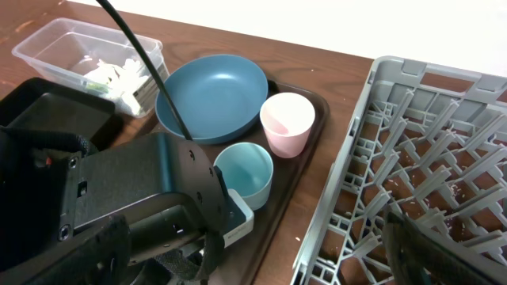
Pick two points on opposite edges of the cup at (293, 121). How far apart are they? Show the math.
Real size: about 7.2 cm
Opposite edges: (264, 132), (314, 115)
Size in pixels = sqrt((314 - 264)^2 + (132 - 115)^2) = 53 px
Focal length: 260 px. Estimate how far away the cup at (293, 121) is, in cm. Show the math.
Distance = focal length * real size / size in pixels = 260 * 7.2 / 53 = 35.3 cm
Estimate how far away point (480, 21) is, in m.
0.392
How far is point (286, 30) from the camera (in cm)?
56.0
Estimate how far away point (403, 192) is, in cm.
35.4
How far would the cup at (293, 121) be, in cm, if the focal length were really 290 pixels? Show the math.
Distance = focal length * real size / size in pixels = 290 * 7.2 / 53 = 39.4 cm
